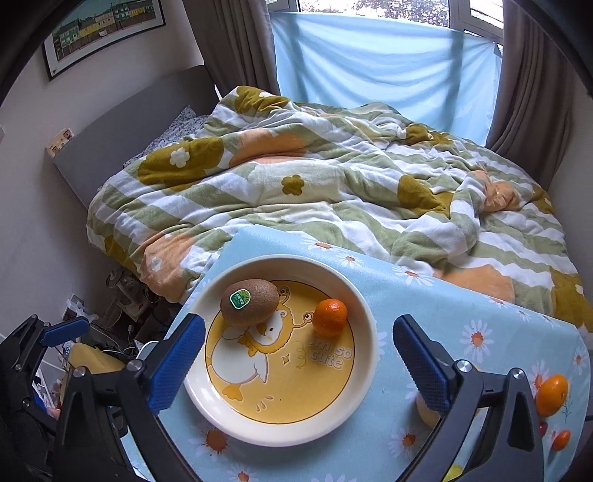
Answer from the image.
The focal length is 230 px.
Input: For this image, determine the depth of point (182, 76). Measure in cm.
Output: about 89.7 cm
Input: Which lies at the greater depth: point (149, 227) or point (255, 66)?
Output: point (255, 66)
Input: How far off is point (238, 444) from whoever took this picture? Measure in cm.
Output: about 16.7 cm
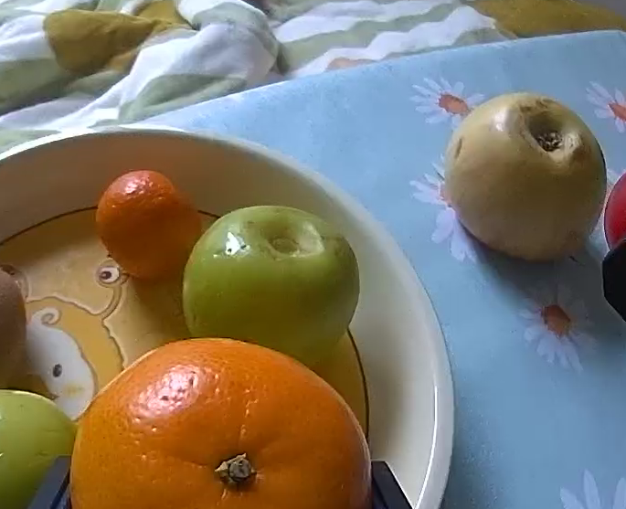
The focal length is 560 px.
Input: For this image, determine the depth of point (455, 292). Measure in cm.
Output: about 22.2 cm
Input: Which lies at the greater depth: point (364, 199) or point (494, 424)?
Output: point (364, 199)
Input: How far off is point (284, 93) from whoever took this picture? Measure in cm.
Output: about 28.9 cm
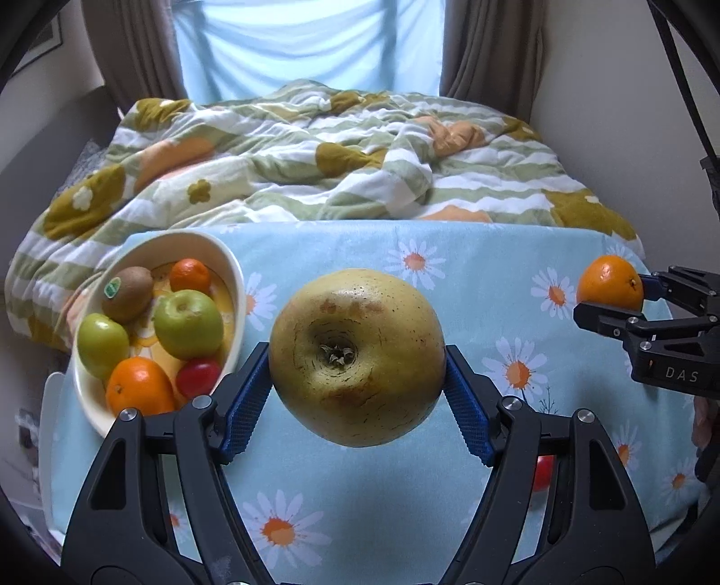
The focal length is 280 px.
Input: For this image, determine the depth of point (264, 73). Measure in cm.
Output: about 104.6 cm
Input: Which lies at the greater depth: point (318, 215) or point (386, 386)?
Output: point (318, 215)
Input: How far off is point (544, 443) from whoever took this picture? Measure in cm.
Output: about 5.7 cm
